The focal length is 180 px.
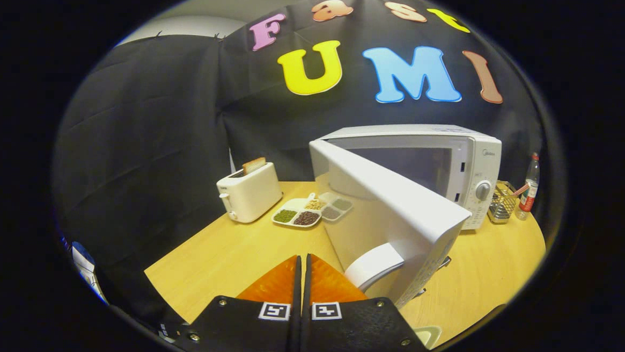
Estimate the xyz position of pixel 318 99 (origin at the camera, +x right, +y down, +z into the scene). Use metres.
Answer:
(0.026, -0.365, 0.669)

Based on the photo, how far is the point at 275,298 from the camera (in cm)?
7.3

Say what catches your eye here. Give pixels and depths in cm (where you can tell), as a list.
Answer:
- divided white tray (298, 213): 51.6 cm
- wire basket (501, 205)
- white toaster (249, 192): 50.4 cm
- wooden table (217, 256): 36.0 cm
- plastic bottle (532, 191)
- microwave door (389, 213)

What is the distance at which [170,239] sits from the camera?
1.934 feet

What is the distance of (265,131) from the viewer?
81.4 centimetres

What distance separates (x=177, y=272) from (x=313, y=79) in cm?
90.9

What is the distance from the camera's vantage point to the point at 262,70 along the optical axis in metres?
0.705

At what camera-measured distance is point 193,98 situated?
0.682 m

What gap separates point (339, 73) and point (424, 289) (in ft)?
2.620

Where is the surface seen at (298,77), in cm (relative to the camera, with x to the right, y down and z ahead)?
(-5.8, -50.3, 66.1)

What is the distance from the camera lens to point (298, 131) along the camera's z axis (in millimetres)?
754

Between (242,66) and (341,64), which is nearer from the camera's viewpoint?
(341,64)

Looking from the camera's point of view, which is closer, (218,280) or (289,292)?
(289,292)

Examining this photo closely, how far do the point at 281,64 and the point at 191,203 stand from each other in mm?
892

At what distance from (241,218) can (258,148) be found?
1.589ft

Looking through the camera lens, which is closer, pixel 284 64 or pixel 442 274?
pixel 442 274

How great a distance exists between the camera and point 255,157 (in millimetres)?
894

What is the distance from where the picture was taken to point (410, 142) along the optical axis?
0.899 ft
